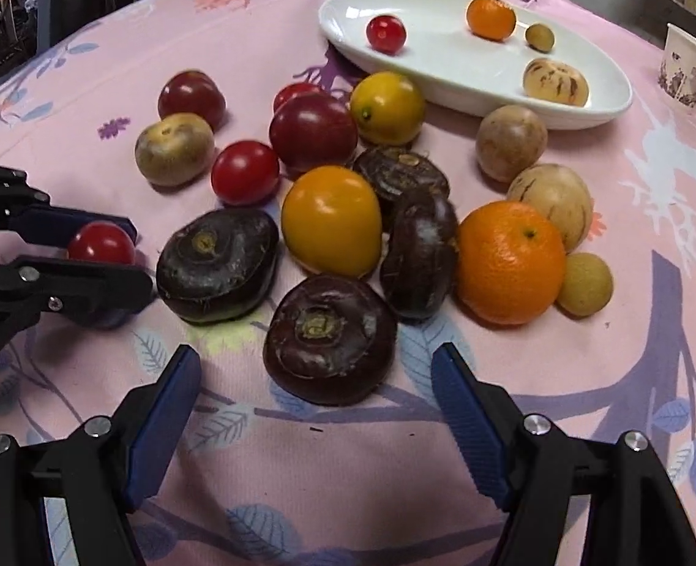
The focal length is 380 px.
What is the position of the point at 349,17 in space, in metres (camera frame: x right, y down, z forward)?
(0.005, -0.223, 0.261)

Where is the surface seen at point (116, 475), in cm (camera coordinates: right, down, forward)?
(-4.7, 4.2, 6.1)

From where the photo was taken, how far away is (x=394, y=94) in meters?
0.161

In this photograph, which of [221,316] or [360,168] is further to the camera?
[360,168]

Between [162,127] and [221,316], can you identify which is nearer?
[221,316]

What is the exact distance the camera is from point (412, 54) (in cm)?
24.4

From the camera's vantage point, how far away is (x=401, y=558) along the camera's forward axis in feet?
0.301

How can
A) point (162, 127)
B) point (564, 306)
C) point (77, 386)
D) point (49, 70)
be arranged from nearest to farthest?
point (77, 386) → point (564, 306) → point (162, 127) → point (49, 70)

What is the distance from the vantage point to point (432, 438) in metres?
0.113

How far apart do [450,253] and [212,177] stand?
107mm

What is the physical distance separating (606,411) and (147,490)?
0.498ft

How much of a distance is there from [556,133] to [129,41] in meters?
0.398

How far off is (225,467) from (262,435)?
0.054 ft

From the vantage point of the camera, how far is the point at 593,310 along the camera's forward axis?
128mm

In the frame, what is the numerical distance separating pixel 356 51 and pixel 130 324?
0.606 feet

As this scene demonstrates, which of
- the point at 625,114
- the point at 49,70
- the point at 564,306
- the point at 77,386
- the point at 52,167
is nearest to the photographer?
the point at 77,386

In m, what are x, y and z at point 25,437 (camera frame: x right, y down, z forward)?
(-0.122, 0.064, 0.096)

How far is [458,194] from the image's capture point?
0.172 meters

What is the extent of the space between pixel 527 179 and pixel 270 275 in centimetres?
11.3

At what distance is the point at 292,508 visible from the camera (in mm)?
100

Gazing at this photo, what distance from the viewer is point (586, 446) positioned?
0.071 metres

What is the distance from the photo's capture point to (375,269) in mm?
143

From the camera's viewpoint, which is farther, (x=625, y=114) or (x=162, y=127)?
(x=625, y=114)
